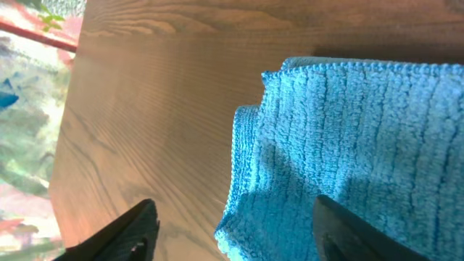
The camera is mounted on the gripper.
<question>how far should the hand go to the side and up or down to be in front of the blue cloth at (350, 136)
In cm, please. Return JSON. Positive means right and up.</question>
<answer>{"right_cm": 5.5, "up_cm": 2.4}</answer>
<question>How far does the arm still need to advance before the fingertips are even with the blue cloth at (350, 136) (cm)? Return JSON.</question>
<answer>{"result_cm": 2.4}</answer>
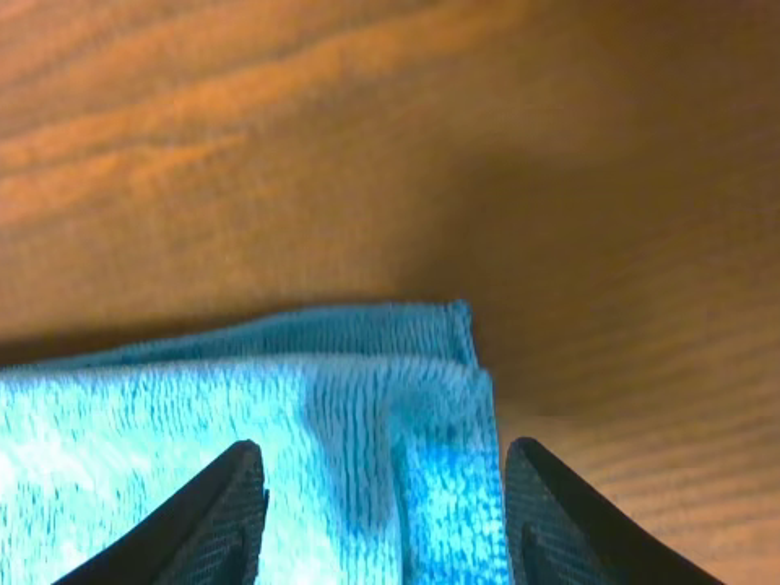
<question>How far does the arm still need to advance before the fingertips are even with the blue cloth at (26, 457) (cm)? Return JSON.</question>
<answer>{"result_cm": 3.9}</answer>
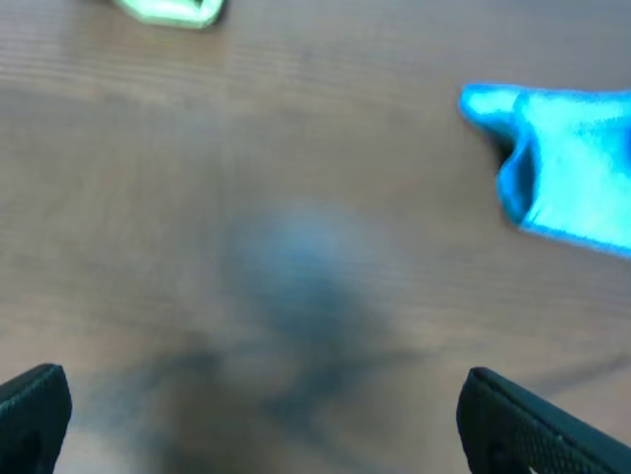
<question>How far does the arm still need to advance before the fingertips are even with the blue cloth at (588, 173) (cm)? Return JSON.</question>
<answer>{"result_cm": 20.3}</answer>
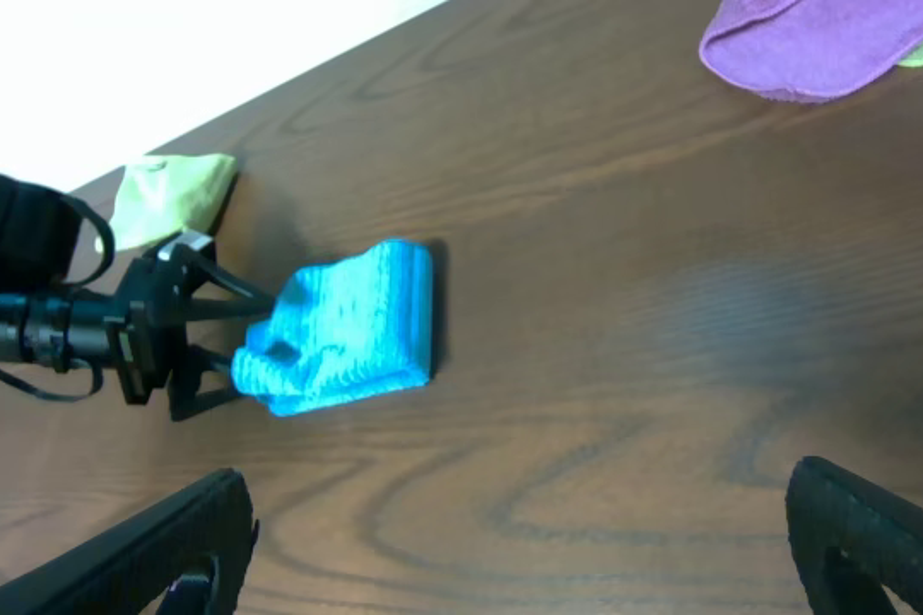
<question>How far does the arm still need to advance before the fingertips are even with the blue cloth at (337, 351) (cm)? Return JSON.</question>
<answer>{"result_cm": 26.8}</answer>
